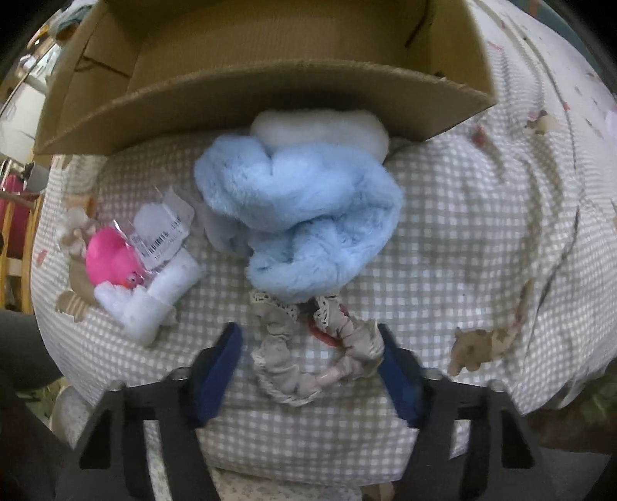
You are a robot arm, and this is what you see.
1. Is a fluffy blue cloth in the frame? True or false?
true
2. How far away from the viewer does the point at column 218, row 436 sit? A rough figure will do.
11 cm
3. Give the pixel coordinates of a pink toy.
column 110, row 258
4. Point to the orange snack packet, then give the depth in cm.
not found
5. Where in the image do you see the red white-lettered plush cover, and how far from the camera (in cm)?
not visible
